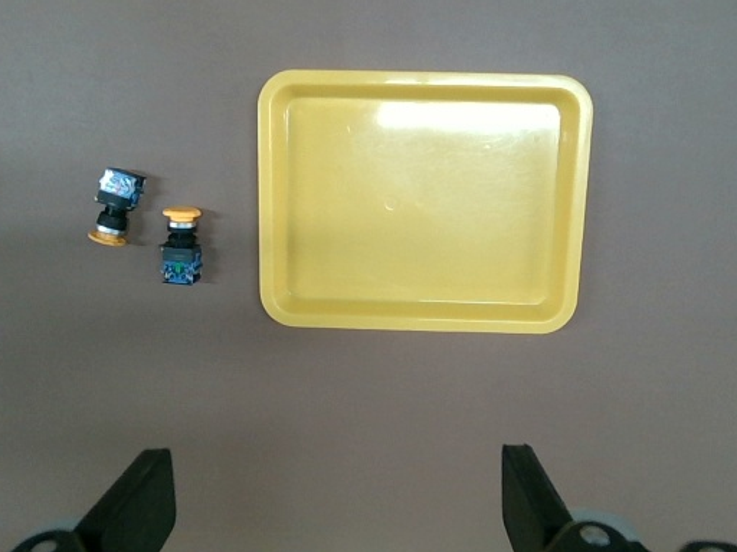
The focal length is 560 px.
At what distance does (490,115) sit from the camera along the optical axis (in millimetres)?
569

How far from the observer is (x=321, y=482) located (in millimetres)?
667

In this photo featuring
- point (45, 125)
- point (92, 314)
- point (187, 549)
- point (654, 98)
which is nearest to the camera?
point (654, 98)

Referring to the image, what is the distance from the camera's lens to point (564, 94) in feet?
1.78

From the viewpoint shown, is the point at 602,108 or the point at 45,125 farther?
the point at 45,125

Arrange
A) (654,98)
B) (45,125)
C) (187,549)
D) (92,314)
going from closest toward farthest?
(654,98) < (45,125) < (92,314) < (187,549)

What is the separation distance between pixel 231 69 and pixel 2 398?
18.70 inches

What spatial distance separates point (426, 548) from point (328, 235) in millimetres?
395

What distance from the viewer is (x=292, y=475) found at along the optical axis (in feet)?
2.19

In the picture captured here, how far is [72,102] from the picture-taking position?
591mm

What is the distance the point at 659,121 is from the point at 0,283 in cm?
74.5

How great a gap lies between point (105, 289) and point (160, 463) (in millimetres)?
549

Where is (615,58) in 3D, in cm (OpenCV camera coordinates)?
(25.0, -22.1, 54.9)

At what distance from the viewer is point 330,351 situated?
0.63 metres

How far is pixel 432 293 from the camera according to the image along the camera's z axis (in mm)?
613

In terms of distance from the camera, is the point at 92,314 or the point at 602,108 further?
the point at 92,314

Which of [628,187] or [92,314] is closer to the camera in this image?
[628,187]

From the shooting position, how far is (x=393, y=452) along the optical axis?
0.65 meters

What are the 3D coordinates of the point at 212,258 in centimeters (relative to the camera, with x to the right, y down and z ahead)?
(-17.3, -2.0, 61.9)

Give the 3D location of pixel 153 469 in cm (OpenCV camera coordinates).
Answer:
(-5.3, 4.7, 13.8)

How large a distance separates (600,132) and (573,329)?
213 millimetres

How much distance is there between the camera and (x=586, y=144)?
1.812 feet

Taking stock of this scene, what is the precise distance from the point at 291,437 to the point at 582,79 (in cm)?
50.6
